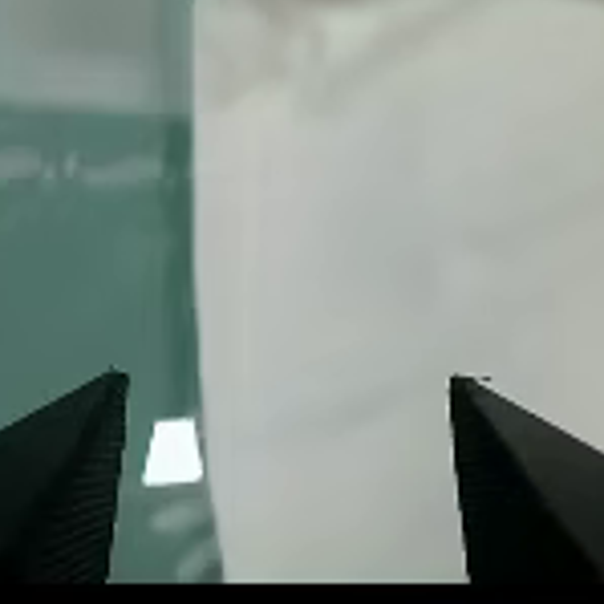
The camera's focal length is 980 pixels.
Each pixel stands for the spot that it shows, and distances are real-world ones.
Query: distance between the spot at pixel (383, 302) and the spot at pixel (318, 456)? No need to be exact.
Result: 6cm
Query: Which has the larger depth value, the spot at pixel (6, 297) or the spot at pixel (350, 443)?
Result: the spot at pixel (350, 443)
Query: Checking: how far is the spot at pixel (143, 196) from my camera right now? No need to be exact.
Result: 27cm
Query: Tell me how far into the scene the spot at pixel (318, 456) sits, measured from the camera. No need to be exact.
Result: 36cm
Query: Estimate depth: the spot at pixel (383, 302). No need to be exact.
Result: 34cm
Query: Please tell me the depth of the spot at pixel (310, 115) as seen from the camera. No need to be exact.
Result: 29cm
Query: Let me know the depth of the spot at pixel (87, 22). No need to be exact.
Result: 24cm
